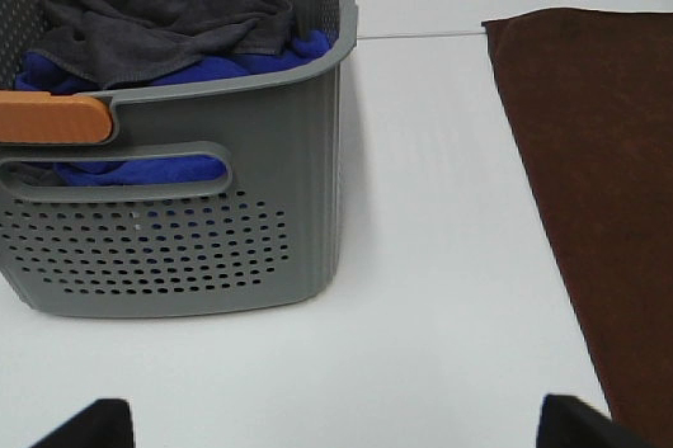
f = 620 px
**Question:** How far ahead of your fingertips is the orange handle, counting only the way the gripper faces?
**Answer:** 202 mm

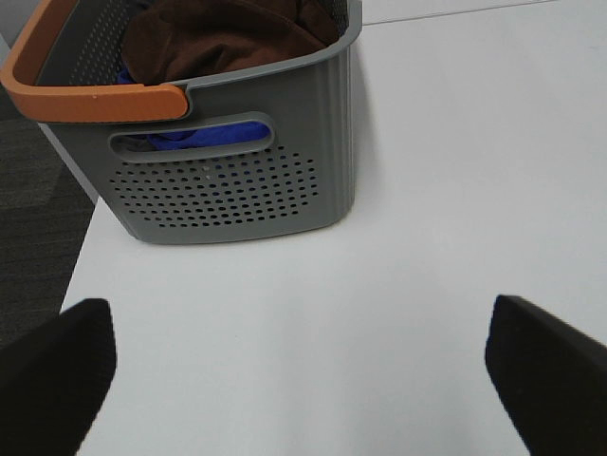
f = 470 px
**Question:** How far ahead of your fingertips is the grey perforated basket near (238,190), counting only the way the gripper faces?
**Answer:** 274 mm

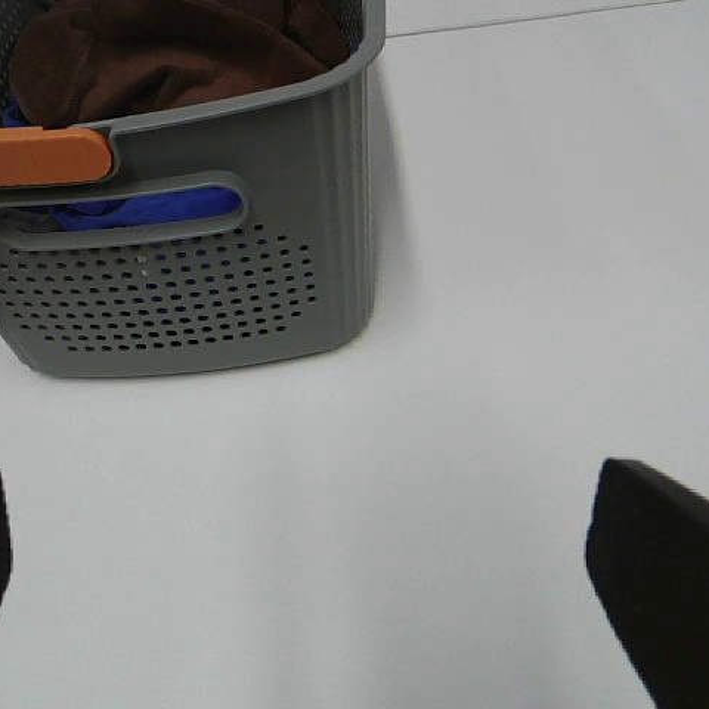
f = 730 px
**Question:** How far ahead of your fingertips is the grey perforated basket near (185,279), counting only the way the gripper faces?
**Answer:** 263 mm

